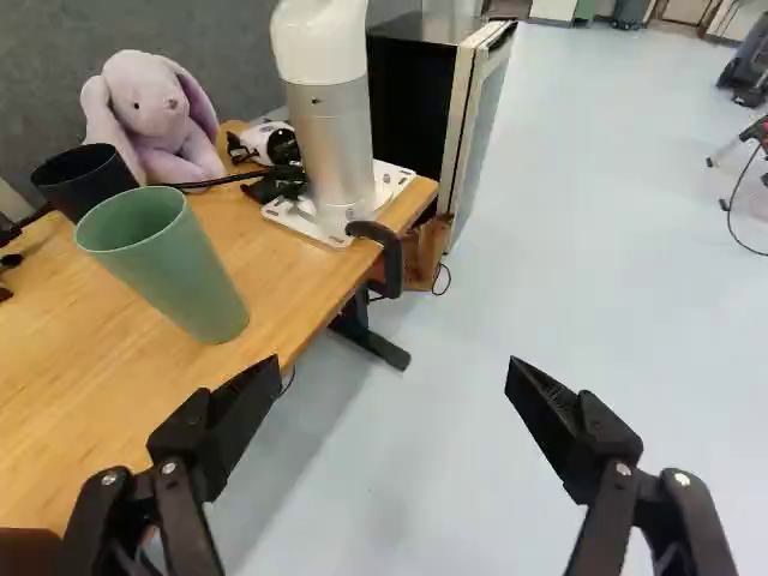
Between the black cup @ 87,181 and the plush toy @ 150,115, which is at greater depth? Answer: The plush toy.
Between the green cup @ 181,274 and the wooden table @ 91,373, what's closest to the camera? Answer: The green cup.
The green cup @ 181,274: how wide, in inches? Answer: 3 in.
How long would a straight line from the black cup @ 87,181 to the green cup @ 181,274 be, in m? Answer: 0.16 m.
